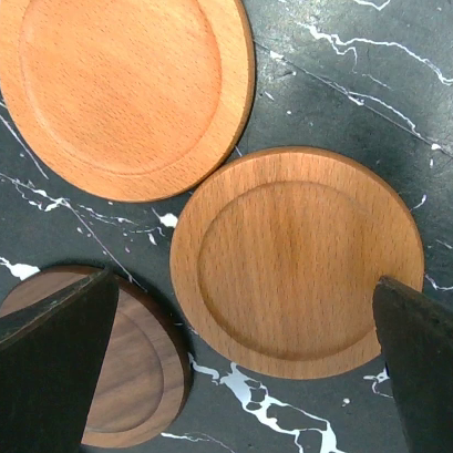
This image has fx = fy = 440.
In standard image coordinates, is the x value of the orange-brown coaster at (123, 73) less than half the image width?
yes
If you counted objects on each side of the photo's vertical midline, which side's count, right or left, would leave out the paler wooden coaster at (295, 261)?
left
